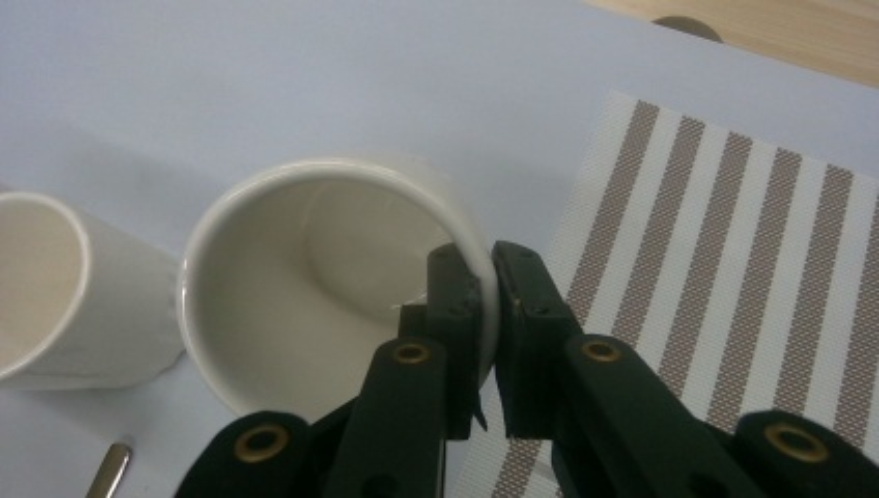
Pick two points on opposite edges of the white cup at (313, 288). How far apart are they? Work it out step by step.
Real size ≈ 6.9 cm
Opposite edges: (181, 320), (486, 248)
Apparent size = √((486 - 181)² + (320 - 248)²) = 313 px
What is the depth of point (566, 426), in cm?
7.3
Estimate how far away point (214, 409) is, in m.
0.19
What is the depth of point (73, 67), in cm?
25.1
